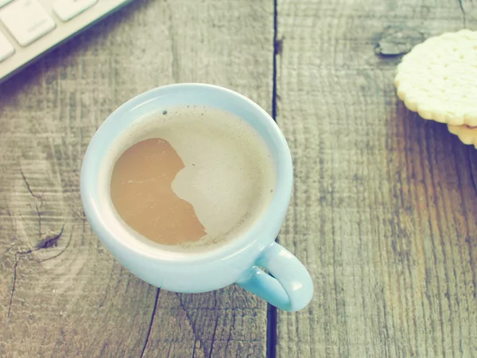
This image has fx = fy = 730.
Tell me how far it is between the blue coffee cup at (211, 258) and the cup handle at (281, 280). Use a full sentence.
A string stretched from the blue coffee cup at (211, 258) to the cup handle at (281, 280) would measure 2.8 cm.
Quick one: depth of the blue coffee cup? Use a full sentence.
In camera coordinates, the blue coffee cup has a depth of 27.0 cm.
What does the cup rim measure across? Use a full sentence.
The estimated width of the cup rim is 8.2 cm.
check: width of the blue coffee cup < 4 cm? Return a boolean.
false
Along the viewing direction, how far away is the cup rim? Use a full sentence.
Along the camera's viewing axis, the cup rim is 29.1 cm out.
